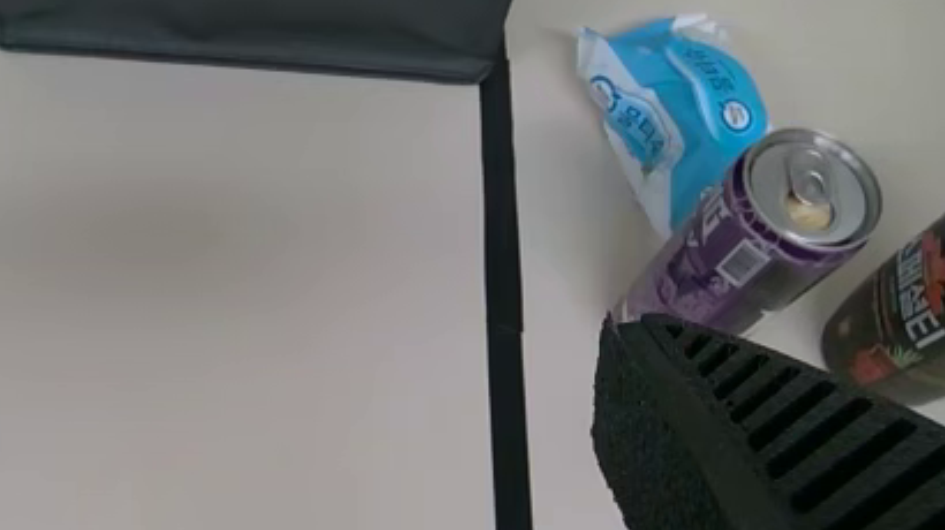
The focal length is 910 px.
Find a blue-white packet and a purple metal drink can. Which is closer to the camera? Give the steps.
Blue-white packet: pixel (681, 102), depth ≈ 47.0 cm
Purple metal drink can: pixel (794, 210), depth ≈ 33.9 cm
Depths: 33.9 < 47.0
Closer to the camera: purple metal drink can
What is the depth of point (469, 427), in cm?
45.0
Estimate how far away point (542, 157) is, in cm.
51.9
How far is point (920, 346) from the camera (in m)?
0.40
